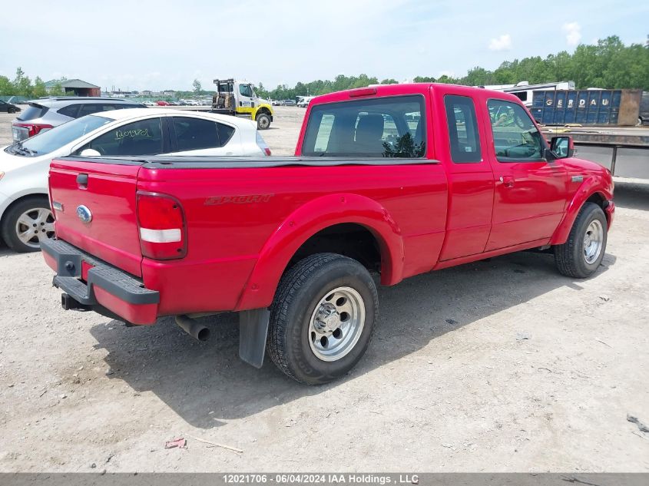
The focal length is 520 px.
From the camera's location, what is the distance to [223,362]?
3773 mm

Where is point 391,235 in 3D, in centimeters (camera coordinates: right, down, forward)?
(47, -5, 360)

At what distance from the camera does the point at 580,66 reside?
78188 mm

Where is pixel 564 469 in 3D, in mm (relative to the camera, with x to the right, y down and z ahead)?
(1243, 1172, 2668)

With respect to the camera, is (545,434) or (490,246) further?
(490,246)

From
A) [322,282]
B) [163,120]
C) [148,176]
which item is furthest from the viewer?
[163,120]

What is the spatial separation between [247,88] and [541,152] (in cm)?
2507

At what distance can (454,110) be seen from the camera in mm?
4242

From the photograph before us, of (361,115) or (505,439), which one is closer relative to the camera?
(505,439)

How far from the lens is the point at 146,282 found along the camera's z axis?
268 centimetres

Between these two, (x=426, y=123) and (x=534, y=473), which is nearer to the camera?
(x=534, y=473)

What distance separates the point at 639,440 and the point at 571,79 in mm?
88046

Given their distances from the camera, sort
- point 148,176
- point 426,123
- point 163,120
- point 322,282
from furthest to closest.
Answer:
point 163,120 > point 426,123 > point 322,282 > point 148,176

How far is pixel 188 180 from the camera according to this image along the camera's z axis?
8.63 feet

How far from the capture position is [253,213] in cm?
285

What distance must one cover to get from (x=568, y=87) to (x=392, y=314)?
41244 mm

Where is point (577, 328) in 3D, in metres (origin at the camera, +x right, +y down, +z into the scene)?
(2.17, 0.74, 4.42)

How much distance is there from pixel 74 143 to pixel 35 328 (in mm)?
2993

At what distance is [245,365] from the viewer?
3738 millimetres

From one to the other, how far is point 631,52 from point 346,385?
19497mm

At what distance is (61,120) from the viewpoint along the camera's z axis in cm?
948

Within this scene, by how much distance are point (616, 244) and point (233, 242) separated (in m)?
6.56

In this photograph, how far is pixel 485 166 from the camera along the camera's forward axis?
14.2ft
